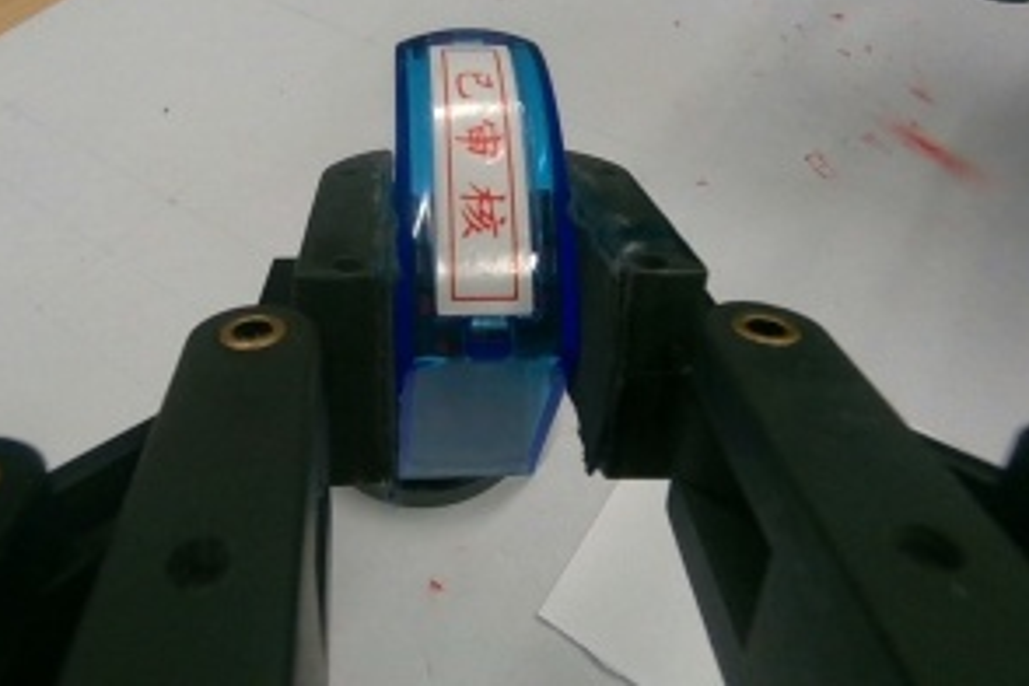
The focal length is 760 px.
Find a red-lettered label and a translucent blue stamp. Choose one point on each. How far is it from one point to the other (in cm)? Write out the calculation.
Red-lettered label: pixel (484, 250), depth ≈ 9.7 cm
Translucent blue stamp: pixel (484, 299), depth ≈ 9.6 cm
Offset across the image ≈ 0.6 cm
Depth offset = 9.7 - 9.6 = 0.1 cm
Total distance = √(offset across the image² + depth offset²) = √(0.6² + 0.1²) = 0.6 cm
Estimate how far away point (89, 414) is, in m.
0.23
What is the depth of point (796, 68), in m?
0.32
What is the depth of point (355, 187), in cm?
10.3
